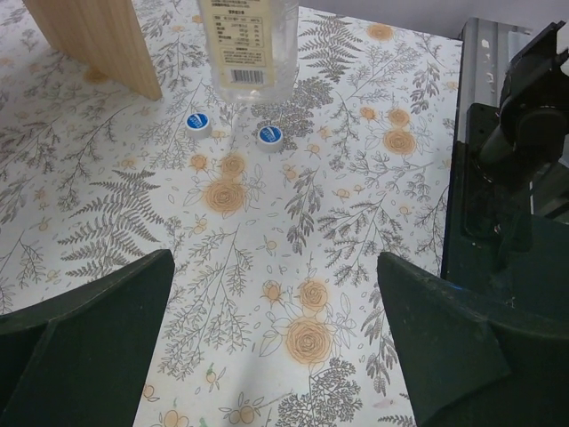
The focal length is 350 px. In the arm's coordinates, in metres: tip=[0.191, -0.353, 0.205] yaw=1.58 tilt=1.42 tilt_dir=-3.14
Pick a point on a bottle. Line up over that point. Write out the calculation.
Bottle: pixel (250, 33)
Going straight down, the gripper lands at: (268, 345)
Offset right in the picture ≈ -0.021 m
Offset up in the picture ≈ 0.201 m
Picture right, in the arm's axes = (cos(yaw), sin(yaw)) = (cos(1.58), sin(1.58)) = (-0.009, 1.000)
Picture up, in the arm's axes = (-sin(yaw), cos(yaw)) = (-1.000, -0.009)
Move = offset right · picture right + offset up · picture up = -0.021 · (-0.009, 1.000) + 0.201 · (-1.000, -0.009) = (-0.201, -0.023) m
Goal = tip + move = (0.191, -0.353) + (-0.201, -0.023) = (-0.010, -0.376) m
Distance to move = √((-0.201)² + (-0.023)²) = 0.202 m
Already lined up (within 0.02 m)? 0.202 ≥ 0.02, so no
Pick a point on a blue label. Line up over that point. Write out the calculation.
Blue label: pixel (269, 133)
Going straight down, the gripper lands at: (268, 345)
Offset right in the picture ≈ -0.004 m
Offset up in the picture ≈ 0.229 m
Picture right, in the arm's axes = (cos(yaw), sin(yaw)) = (cos(1.58), sin(1.58)) = (-0.009, 1.000)
Picture up, in the arm's axes = (-sin(yaw), cos(yaw)) = (-1.000, -0.009)
Move = offset right · picture right + offset up · picture up = -0.004 · (-0.009, 1.000) + 0.229 · (-1.000, -0.009) = (-0.229, -0.006) m
Goal = tip + move = (0.191, -0.353) + (-0.229, -0.006) = (-0.038, -0.359) m
Distance to move = √((-0.229)² + (-0.006)²) = 0.229 m
Already lined up (within 0.02 m)? 0.229 ≥ 0.02, so no
